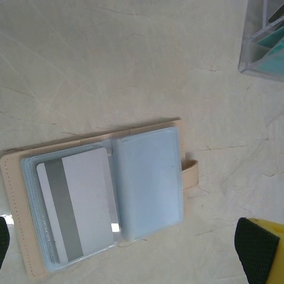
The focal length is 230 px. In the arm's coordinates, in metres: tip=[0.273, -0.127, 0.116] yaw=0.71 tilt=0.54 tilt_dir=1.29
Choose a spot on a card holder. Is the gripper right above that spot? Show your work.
Card holder: at (13, 196)
Where the gripper would land: (64, 171)
Error right in the image ≈ -0.036 m
Error up in the image ≈ -0.016 m
Image right, in the arm's axes = (cos(yaw), sin(yaw)) = (cos(0.71), sin(0.71)) = (0.758, 0.652)
Image up, in the arm's axes = (-sin(yaw), cos(yaw)) = (-0.652, 0.758)
Move = error right × image right + error up × image up = -0.036 × (0.758, 0.652) + (-0.016) × (-0.652, 0.758) = (-0.017, -0.036) m
New position = tip + move = (0.273, -0.127) + (-0.017, -0.036) = (0.256, -0.163) m
Length of the move = √((-0.017)² + (-0.036)²) = 0.040 m
Lined up (within 0.02 m)? 0.040 ≥ 0.02, so no
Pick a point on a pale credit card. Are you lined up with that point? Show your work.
Pale credit card: at (82, 201)
Where the gripper would land: (64, 171)
Error right in the image ≈ 0.012 m
Error up in the image ≈ -0.026 m
Image right, in the arm's axes = (cos(yaw), sin(yaw)) = (cos(0.71), sin(0.71)) = (0.758, 0.652)
Image up, in the arm's axes = (-sin(yaw), cos(yaw)) = (-0.652, 0.758)
Move = error right × image right + error up × image up = 0.012 × (0.758, 0.652) + (-0.026) × (-0.652, 0.758) = (0.026, -0.012) m
New position = tip + move = (0.273, -0.127) + (0.026, -0.012) = (0.299, -0.139) m
Length of the move = √(0.026² + (-0.012)²) = 0.029 m
Lined up (within 0.02 m)? 0.029 ≥ 0.02, so no
